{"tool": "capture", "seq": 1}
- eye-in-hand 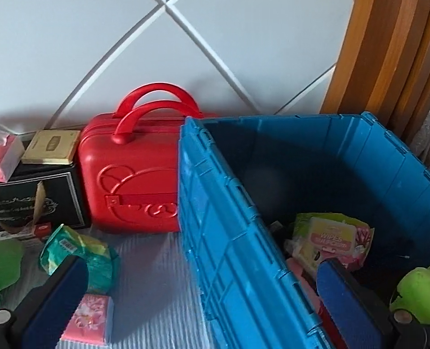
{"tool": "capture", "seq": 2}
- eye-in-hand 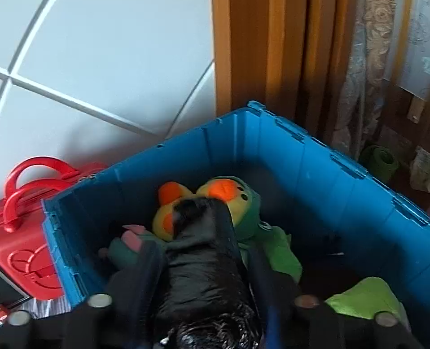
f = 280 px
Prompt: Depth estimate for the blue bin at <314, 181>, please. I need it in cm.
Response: 45

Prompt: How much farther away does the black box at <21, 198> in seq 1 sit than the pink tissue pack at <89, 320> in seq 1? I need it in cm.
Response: 7

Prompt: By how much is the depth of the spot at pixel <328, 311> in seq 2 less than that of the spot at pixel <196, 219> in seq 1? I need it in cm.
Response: 30

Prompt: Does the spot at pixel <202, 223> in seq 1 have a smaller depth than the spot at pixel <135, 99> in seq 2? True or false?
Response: true

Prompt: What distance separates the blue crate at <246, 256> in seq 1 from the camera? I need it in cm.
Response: 25

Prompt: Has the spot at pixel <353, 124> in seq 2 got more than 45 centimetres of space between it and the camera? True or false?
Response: true

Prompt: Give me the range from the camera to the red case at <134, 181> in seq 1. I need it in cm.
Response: 47

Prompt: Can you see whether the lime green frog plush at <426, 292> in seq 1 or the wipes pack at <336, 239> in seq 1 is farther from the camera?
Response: wipes pack

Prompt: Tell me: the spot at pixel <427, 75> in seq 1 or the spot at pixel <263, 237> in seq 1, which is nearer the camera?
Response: spot at pixel <263, 237> in seq 1

